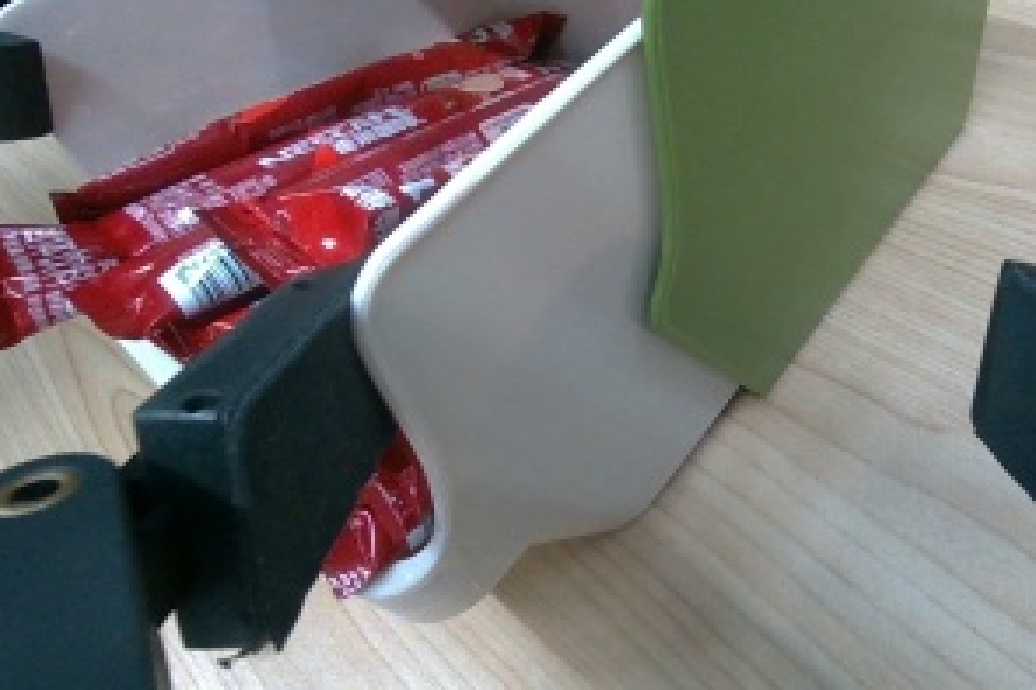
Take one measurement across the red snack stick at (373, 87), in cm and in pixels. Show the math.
Real size ≈ 13.7 cm
Edge pixels: (54, 205), (563, 17)
Size in pixels = √((563 - 54)² + (205 - 17)²) = 543 px
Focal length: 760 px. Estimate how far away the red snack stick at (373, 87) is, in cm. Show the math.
Depth = focal length · real size / size in pixels = 760 · 13.7 / 543 = 19.2 cm
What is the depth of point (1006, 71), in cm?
25.5
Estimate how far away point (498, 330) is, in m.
0.09
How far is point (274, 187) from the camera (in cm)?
17.0
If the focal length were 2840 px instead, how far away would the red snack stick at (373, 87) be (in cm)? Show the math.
Depth = focal length · real size / size in pixels = 2840 · 13.7 / 543 = 71.7 cm
